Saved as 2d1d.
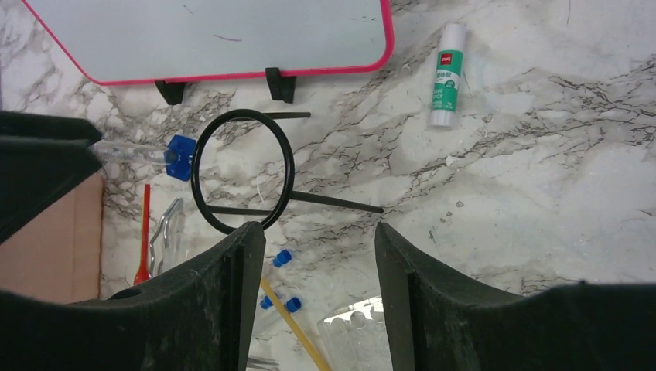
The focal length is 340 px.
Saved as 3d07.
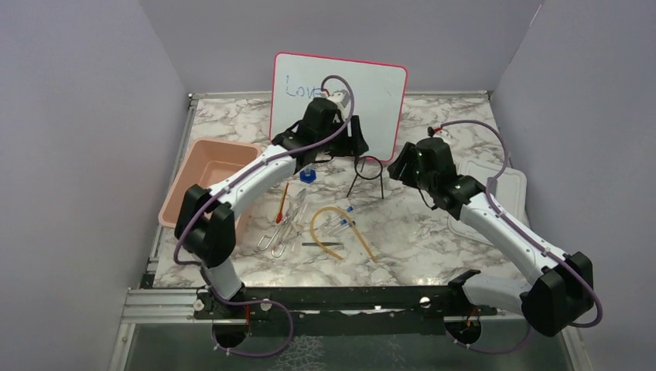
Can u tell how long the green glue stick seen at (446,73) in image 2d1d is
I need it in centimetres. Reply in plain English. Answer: I'd say 8.2 cm.
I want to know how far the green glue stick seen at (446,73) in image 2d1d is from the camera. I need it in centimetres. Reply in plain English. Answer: Somewhere near 26.2 cm.
